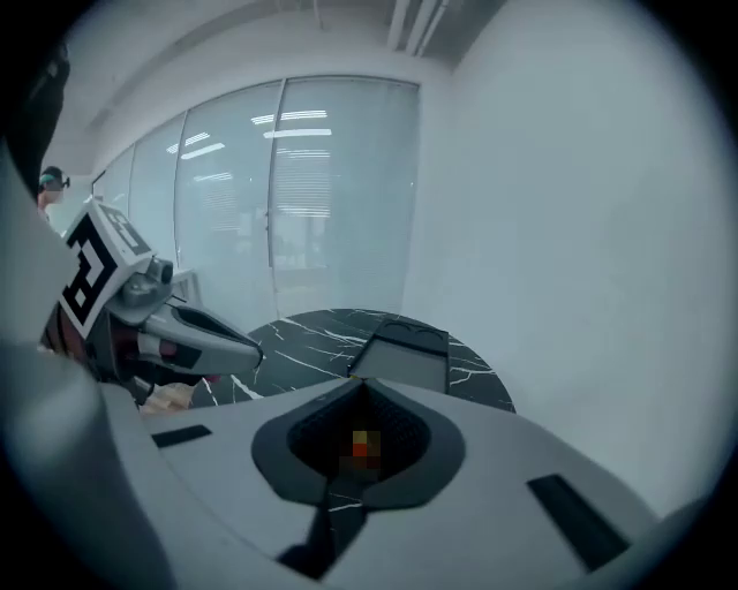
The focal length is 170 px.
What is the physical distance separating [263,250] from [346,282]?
72.8cm

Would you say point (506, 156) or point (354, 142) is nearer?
point (506, 156)

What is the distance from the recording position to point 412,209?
47.90 inches

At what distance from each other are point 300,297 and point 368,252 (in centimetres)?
61.9

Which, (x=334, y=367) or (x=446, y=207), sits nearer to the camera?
(x=334, y=367)

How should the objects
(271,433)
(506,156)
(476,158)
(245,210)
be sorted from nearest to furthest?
(271,433) → (506,156) → (476,158) → (245,210)

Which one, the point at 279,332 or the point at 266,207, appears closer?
the point at 279,332

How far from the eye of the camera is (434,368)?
14.50 inches

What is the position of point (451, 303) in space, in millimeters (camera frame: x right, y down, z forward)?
(530, 64, 1047)

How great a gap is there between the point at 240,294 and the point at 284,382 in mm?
1393

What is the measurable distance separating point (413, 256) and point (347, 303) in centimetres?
67.3

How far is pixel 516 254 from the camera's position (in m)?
0.575

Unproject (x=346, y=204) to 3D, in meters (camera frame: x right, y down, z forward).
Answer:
(-0.159, -0.654, 1.191)

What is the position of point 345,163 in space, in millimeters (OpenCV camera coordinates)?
(-165, -946, 1083)

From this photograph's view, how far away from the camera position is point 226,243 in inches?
47.66

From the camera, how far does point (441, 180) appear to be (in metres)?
1.071

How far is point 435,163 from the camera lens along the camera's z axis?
108.2 centimetres

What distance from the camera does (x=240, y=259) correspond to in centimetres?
126.8

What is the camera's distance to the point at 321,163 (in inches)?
42.19

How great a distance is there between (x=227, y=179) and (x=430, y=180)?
161.5cm

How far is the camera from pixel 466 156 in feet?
2.745

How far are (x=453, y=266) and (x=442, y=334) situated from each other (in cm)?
70.2

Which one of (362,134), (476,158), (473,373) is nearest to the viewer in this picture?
(473,373)
